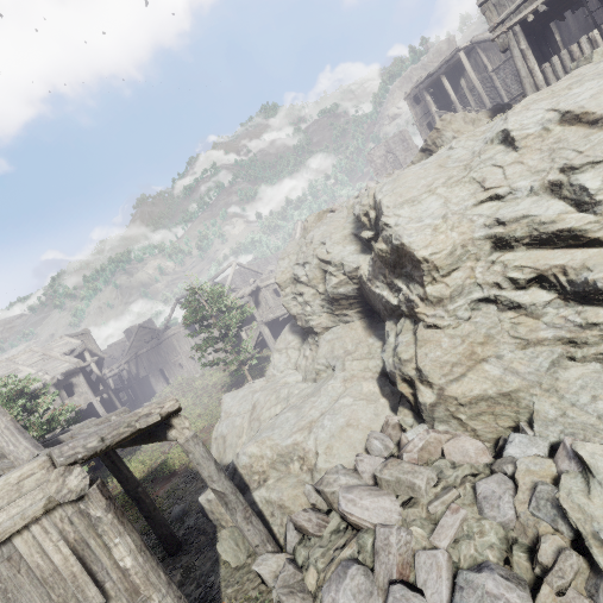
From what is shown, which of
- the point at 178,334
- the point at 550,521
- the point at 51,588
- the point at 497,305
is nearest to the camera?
the point at 550,521

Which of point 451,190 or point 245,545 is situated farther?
point 245,545

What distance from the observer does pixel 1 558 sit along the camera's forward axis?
5.70 m

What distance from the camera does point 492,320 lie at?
788cm

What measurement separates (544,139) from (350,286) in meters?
6.70

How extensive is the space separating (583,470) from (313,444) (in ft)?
19.3

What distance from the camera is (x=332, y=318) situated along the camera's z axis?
14.4m

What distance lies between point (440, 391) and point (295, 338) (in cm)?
1038

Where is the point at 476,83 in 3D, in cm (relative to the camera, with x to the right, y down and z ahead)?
(1424, -1780, 3032)

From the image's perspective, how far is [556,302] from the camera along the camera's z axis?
7254mm

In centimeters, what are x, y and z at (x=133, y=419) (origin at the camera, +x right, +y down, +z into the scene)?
(-327, 227, 750)

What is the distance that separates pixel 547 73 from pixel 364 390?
41.0ft

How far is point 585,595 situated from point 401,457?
3.36m

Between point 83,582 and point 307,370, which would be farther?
point 307,370

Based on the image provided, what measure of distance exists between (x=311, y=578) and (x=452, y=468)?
328cm

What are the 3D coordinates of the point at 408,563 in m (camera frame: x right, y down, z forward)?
(1.61, 3.93, 6.01)

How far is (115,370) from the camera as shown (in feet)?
150

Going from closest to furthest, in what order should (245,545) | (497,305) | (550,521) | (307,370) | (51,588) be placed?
(550,521), (51,588), (497,305), (245,545), (307,370)

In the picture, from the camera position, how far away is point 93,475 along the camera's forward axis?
27.0 m

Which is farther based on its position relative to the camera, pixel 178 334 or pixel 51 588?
pixel 178 334

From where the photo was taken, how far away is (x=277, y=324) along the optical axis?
3401cm

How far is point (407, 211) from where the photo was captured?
892 centimetres

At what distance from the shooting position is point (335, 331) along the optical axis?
14313 mm
